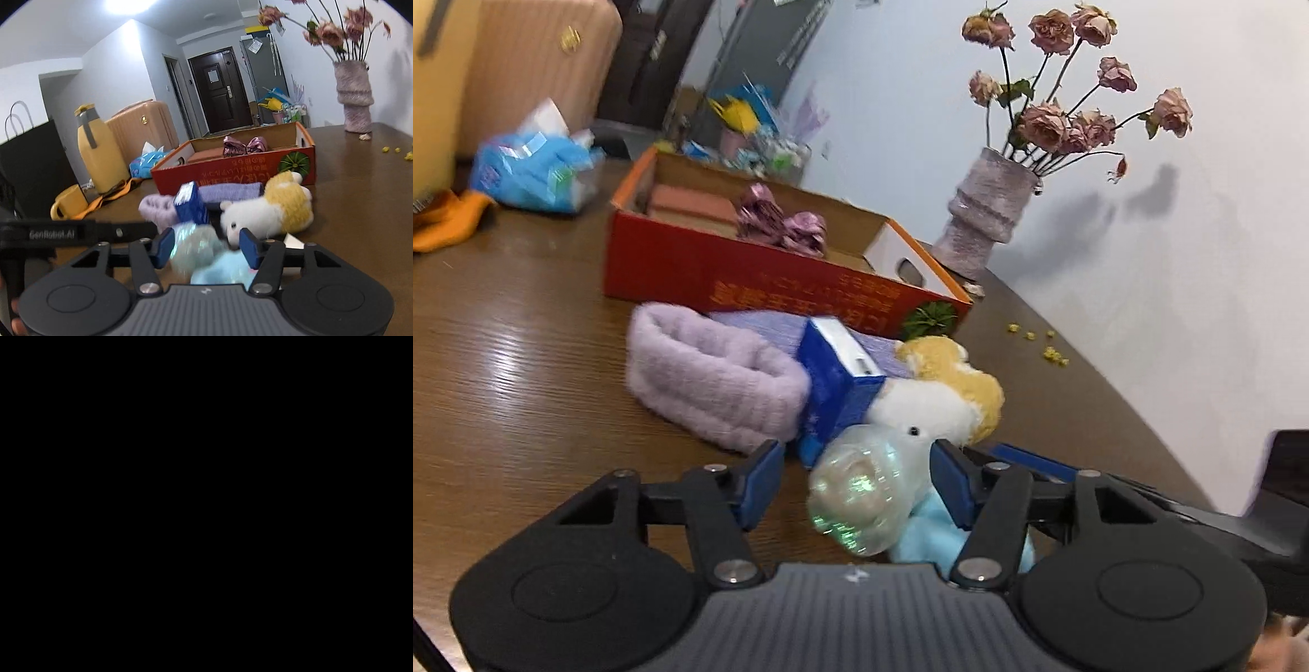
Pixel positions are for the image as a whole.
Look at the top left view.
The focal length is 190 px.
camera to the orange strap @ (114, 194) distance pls Roughly 550 millimeters.
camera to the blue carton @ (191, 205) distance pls Roughly 227 millimeters.
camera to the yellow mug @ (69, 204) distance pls Roughly 465 millimeters.
